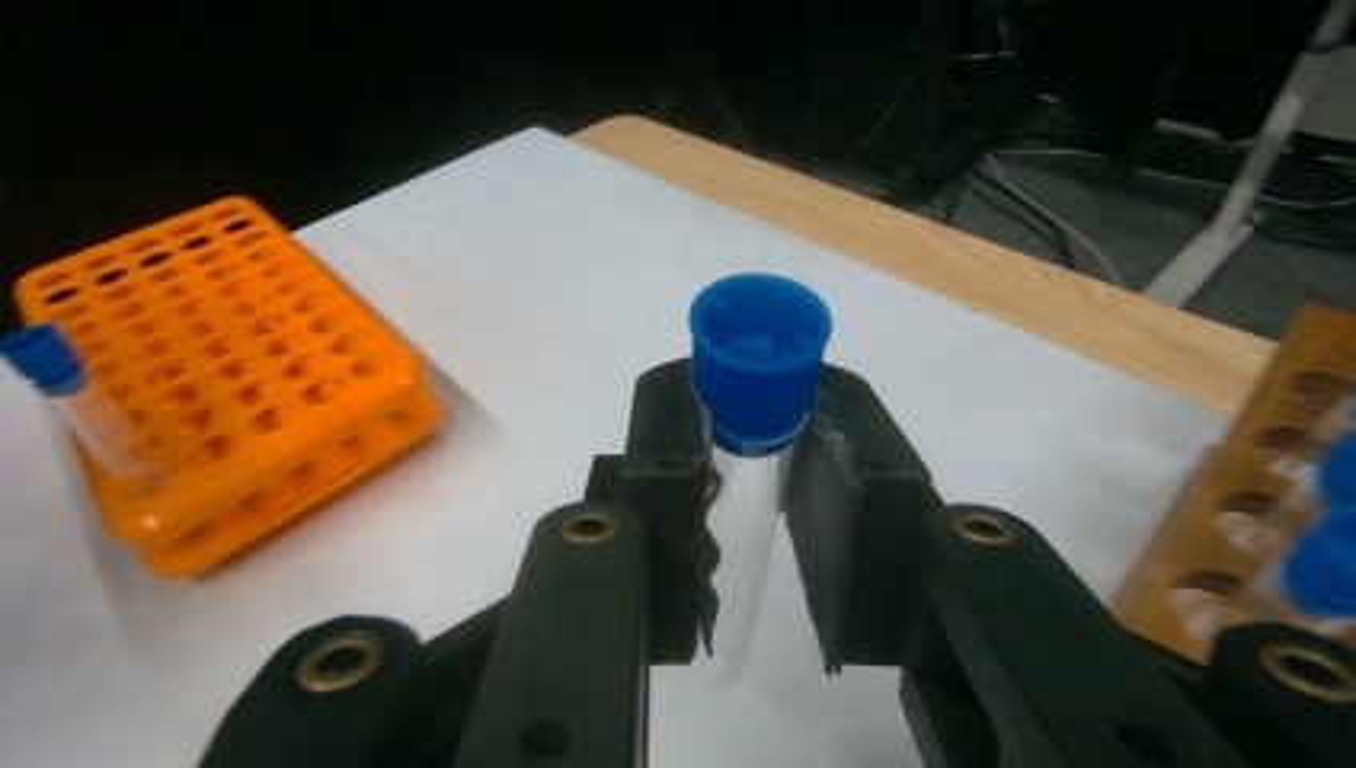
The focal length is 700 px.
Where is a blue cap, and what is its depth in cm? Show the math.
Pixel: (759, 321)
Edges: (759, 276), (759, 452)
Size in pixels = 452 - 276 = 176 px
Real size: about 1.9 cm
Distance = focal length * real size / size in pixels = 700 * 1.9 / 176 = 7.6 cm
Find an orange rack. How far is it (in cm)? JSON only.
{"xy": [267, 382], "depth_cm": 29.6}
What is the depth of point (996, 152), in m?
1.810
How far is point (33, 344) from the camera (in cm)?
21.6
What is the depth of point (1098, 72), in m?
1.549
